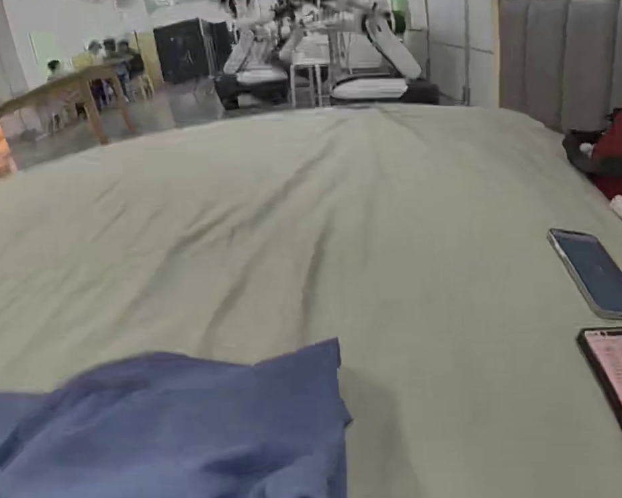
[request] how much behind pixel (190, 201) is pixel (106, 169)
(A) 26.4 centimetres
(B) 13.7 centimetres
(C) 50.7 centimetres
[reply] A
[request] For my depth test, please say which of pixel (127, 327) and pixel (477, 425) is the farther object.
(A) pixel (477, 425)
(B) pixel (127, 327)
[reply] B
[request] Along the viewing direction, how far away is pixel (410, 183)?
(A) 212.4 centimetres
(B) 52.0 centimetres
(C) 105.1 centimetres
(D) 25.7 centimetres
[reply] B
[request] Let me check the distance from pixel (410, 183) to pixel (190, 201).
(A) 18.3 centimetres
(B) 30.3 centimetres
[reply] B
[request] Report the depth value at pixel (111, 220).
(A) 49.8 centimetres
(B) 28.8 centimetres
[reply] A
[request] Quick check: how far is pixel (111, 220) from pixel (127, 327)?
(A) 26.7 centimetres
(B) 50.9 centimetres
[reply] A
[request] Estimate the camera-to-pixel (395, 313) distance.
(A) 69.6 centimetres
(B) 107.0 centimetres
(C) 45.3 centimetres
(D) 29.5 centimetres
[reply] D
